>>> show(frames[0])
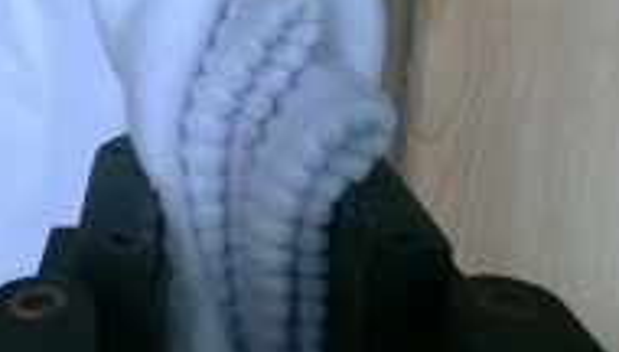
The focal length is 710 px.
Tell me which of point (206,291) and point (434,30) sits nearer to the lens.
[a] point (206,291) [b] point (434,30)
a

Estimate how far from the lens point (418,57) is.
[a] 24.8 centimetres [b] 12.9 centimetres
a

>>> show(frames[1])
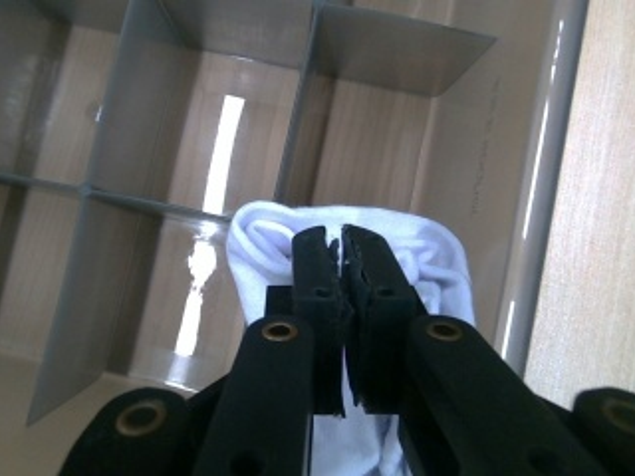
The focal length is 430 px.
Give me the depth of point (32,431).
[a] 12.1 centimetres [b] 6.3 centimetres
a

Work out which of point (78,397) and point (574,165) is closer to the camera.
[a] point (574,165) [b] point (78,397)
b

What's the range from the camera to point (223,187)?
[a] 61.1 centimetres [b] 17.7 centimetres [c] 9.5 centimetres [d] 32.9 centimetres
b

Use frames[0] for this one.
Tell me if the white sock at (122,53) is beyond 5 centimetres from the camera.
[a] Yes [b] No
a

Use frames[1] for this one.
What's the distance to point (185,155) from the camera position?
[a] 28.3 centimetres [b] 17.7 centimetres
b

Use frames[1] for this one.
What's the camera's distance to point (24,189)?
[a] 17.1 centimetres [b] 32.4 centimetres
a

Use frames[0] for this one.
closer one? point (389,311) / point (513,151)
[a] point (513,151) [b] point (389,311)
b

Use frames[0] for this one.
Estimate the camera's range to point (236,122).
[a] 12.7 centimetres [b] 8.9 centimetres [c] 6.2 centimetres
b

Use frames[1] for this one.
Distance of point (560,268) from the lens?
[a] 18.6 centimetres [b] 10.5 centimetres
a

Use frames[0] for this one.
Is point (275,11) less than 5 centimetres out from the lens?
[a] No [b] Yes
a

